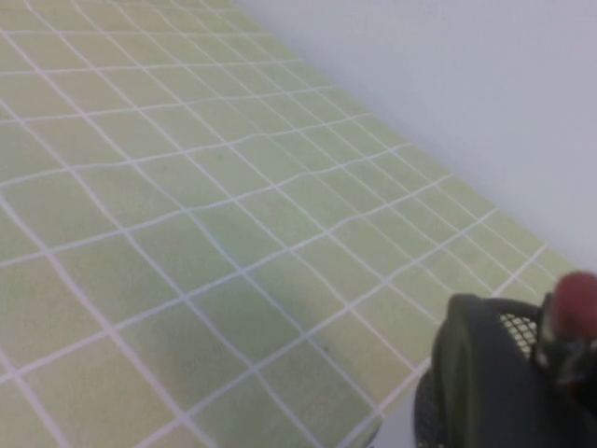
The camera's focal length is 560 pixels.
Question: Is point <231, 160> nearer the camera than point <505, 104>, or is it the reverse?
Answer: point <231, 160>

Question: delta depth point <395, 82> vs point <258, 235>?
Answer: 19.3cm

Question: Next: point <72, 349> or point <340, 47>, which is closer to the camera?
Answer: point <72, 349>

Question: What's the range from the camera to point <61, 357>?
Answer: 22.0cm

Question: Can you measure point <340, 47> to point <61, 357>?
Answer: 42.6cm

